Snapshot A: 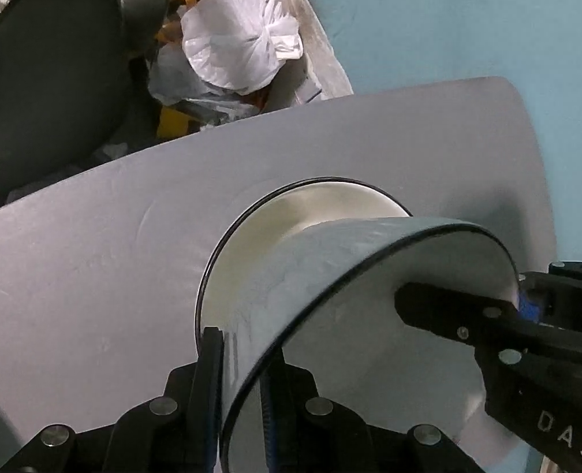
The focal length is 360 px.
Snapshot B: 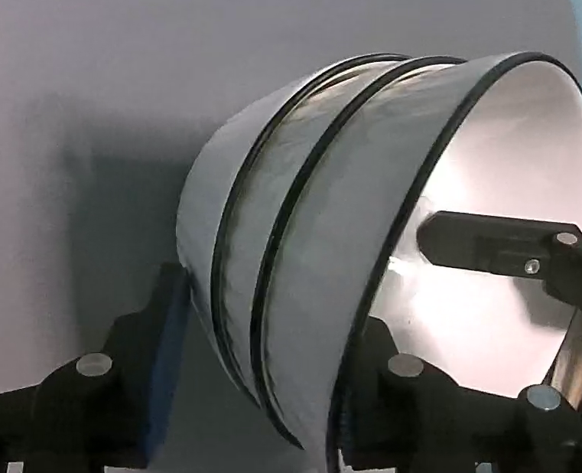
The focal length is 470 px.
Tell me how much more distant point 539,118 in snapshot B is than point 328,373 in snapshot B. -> About 0.039 m
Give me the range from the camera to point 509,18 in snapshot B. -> About 0.228 m
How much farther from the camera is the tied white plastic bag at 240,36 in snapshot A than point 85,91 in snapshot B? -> 0.391 m
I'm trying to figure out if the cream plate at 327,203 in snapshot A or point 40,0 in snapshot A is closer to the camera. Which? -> The cream plate at 327,203 in snapshot A
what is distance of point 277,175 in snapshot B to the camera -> About 0.096 m
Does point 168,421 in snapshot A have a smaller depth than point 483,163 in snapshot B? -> Yes
